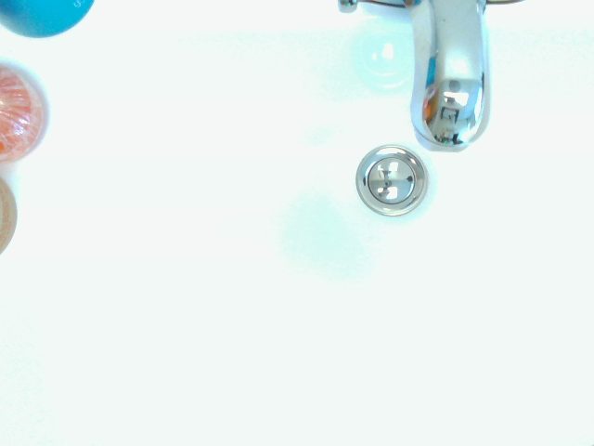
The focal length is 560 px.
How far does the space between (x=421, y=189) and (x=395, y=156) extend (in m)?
0.037

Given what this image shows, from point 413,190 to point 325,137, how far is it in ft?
0.302

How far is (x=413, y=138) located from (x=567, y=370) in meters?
0.240

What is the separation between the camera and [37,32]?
51.9cm

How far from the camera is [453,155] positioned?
50.1 centimetres

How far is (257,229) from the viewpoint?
1.664 ft

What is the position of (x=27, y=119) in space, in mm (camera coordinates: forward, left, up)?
(520, 248, 90)

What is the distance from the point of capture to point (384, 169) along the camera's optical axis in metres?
0.499

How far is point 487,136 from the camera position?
50.0cm

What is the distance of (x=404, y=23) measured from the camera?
0.514m

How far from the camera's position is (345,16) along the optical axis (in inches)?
20.30

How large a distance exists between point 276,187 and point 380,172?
0.095 metres

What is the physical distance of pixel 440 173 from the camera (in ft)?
1.639

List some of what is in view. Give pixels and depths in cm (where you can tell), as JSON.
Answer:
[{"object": "drain", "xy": [393, 179], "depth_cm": 49.8}, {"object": "spout", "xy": [449, 92]}]

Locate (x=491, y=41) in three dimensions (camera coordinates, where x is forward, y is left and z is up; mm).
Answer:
(507, -172, 158)
